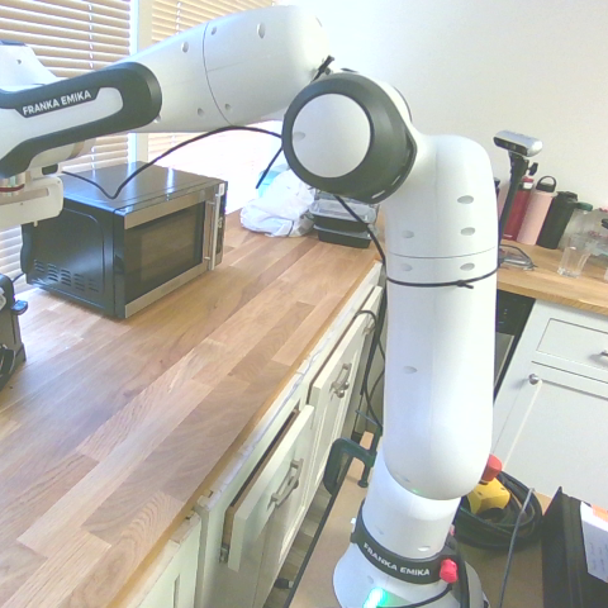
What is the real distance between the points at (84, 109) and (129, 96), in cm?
5.2
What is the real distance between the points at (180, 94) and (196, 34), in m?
0.059
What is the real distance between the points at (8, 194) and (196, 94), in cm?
37.6
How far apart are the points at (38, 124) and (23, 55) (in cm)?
16.2
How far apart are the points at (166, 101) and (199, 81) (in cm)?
3.9
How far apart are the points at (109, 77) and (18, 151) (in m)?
0.137
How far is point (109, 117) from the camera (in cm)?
50.7
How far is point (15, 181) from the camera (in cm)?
69.6
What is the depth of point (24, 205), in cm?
75.9
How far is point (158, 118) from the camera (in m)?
0.516
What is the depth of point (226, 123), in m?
0.536
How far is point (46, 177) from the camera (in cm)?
75.6
